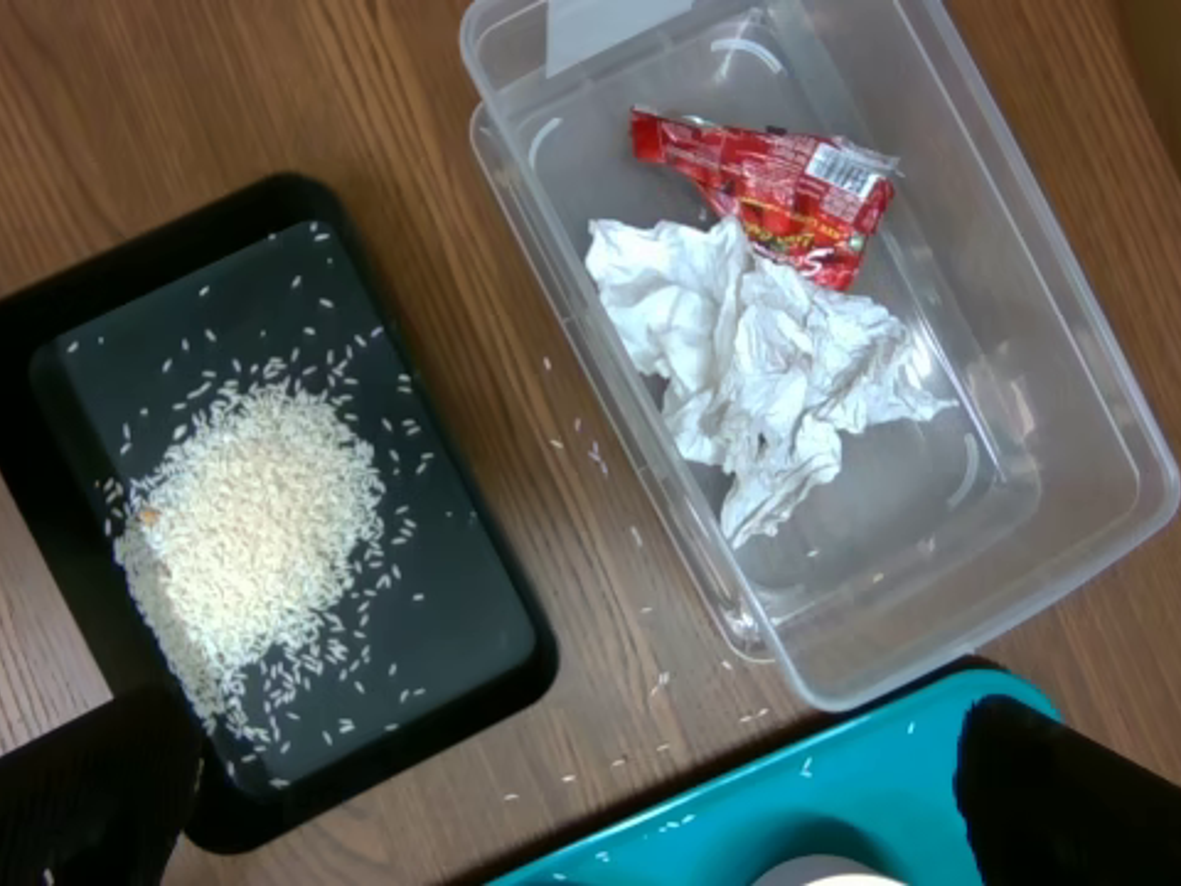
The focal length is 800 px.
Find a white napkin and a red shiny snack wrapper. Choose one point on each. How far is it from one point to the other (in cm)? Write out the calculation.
White napkin: at (778, 353), depth ≈ 38.1 cm
Red shiny snack wrapper: at (805, 188), depth ≈ 38.7 cm
Gap across the image ≈ 8.2 cm
Depth gap = 38.7 - 38.1 = 0.6 cm
Straight-line distance = √(gap across the image² + depth gap²) = √(8.2² + 0.6²) = 8.2 cm
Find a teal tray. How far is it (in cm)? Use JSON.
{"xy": [850, 796], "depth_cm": 41.7}
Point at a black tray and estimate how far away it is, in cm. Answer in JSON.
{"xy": [456, 626], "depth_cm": 40.3}
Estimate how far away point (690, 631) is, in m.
0.415
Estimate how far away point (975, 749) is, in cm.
9.2
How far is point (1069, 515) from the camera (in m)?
0.380
